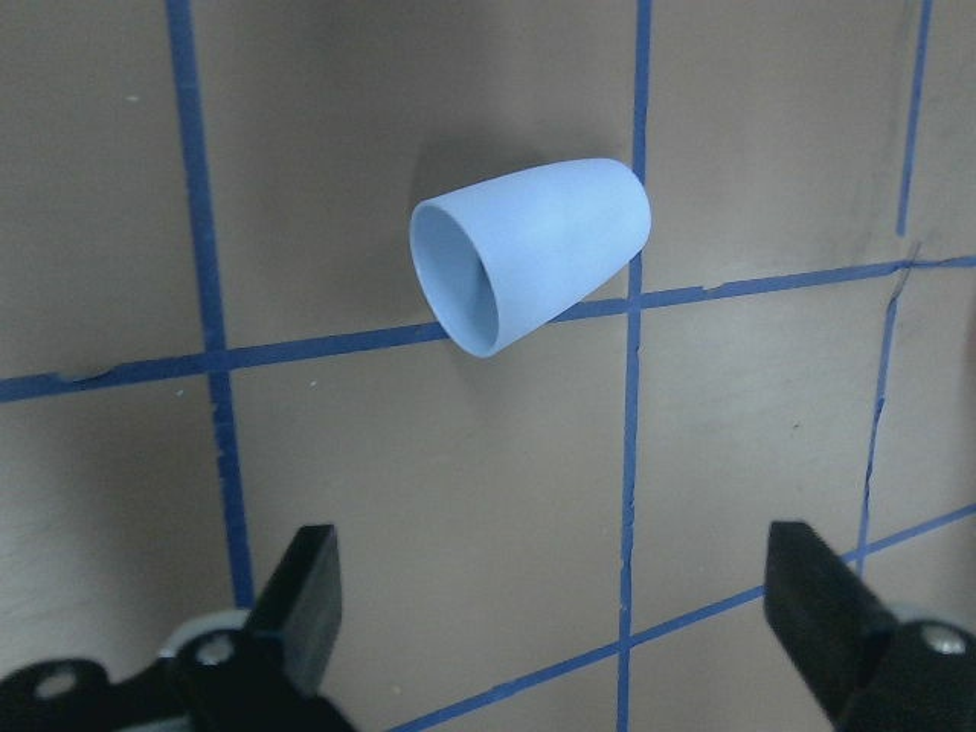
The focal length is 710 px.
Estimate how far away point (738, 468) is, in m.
0.483
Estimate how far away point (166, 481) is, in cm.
29.2
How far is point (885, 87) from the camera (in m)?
0.506
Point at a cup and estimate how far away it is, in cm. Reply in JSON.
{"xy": [513, 247], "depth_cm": 29.6}
